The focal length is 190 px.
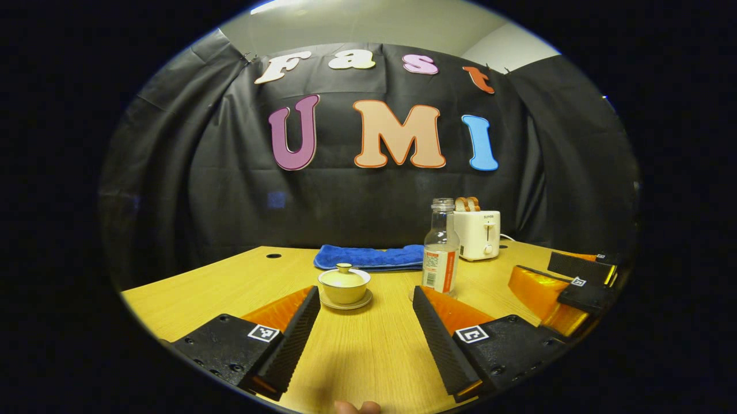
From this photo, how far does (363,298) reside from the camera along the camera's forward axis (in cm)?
27.1

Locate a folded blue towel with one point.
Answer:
(371, 257)

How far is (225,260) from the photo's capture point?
0.435 meters

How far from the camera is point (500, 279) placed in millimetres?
307

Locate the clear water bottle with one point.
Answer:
[441, 256]

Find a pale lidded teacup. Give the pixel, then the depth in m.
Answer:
[344,280], 0.255 m

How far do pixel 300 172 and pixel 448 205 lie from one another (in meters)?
0.546

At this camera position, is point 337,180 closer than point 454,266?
No

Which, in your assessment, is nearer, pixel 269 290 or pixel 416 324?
pixel 416 324

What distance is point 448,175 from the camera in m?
0.633

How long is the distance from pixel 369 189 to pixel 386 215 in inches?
4.84

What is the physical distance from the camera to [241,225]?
25.05 inches

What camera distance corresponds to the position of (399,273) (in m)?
0.422

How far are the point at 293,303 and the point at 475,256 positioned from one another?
1.623ft

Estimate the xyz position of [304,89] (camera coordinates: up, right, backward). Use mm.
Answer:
(596, -277, -599)

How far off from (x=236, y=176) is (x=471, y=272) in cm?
91.0

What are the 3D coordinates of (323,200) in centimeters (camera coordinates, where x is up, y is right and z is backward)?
(4.4, -16.0, -64.7)

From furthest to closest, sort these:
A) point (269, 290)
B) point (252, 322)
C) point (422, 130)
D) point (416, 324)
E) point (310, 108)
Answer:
point (422, 130), point (310, 108), point (269, 290), point (416, 324), point (252, 322)

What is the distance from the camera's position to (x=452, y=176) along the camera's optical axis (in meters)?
0.634

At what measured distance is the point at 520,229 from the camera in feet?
2.122
